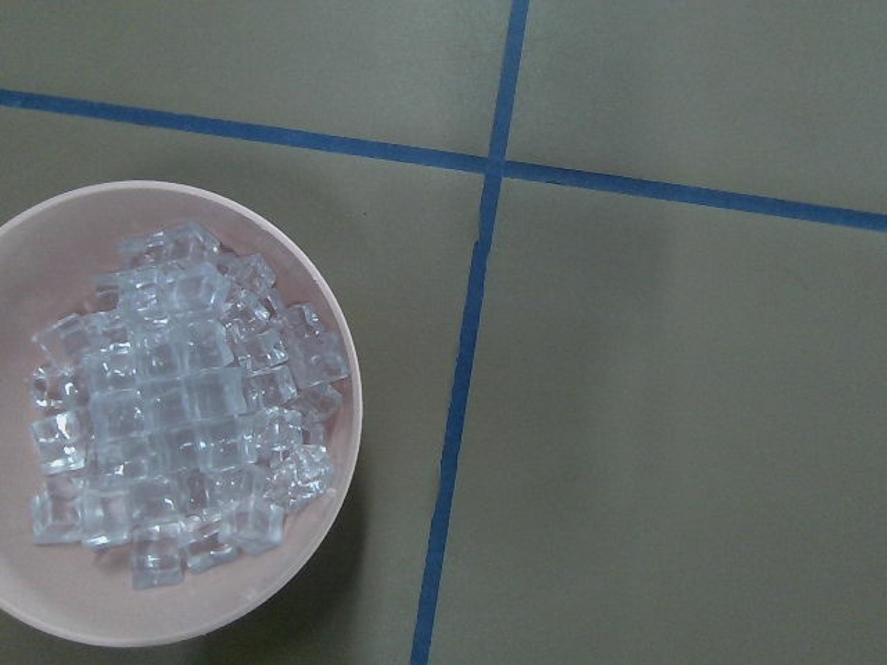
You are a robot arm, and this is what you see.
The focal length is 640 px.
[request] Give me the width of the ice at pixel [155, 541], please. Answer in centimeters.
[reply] Something like 2 cm.
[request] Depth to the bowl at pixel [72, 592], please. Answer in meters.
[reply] Its depth is about 0.30 m.
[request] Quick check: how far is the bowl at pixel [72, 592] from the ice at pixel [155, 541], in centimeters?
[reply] 4 cm
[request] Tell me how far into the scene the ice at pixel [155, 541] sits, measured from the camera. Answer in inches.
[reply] 13 in from the camera.
